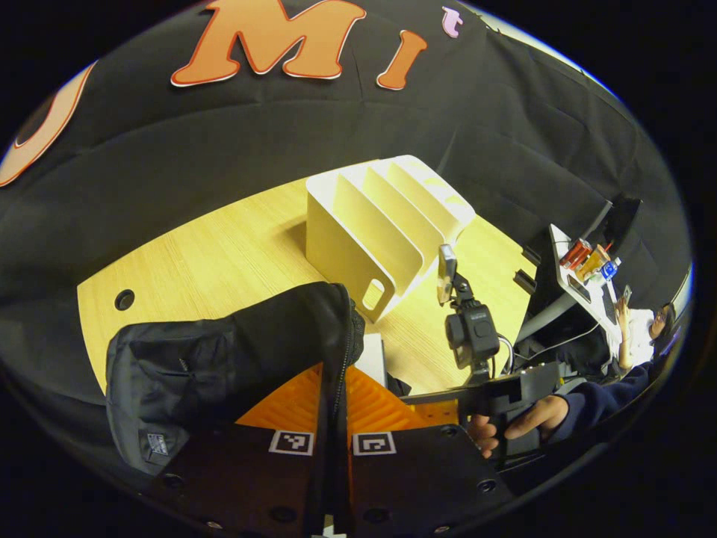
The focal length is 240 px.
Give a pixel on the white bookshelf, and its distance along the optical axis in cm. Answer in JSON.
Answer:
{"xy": [378, 232], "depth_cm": 42.3}

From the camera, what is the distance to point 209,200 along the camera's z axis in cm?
49.3

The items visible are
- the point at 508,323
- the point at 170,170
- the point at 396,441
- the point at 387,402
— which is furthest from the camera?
the point at 508,323

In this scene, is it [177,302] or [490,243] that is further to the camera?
[490,243]

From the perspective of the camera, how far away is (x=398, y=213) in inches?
18.33

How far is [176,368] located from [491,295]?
0.704 m

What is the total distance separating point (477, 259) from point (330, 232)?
1.578 feet

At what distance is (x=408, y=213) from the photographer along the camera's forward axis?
449mm

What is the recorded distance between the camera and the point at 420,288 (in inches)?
20.70

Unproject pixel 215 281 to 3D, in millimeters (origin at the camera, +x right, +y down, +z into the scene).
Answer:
(-289, 28, 423)

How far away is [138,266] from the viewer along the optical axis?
0.388 meters

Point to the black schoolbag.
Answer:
(213, 366)

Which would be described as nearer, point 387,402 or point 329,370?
point 387,402

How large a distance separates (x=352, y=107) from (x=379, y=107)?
0.113 meters

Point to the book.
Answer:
[373, 357]

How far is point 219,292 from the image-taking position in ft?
1.346

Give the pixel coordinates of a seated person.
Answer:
[639,336]

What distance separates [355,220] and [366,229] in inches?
1.16

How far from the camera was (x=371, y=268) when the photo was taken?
355mm

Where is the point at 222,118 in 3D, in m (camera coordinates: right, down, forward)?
(-0.251, -0.341, 0.322)

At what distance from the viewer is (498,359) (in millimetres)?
448
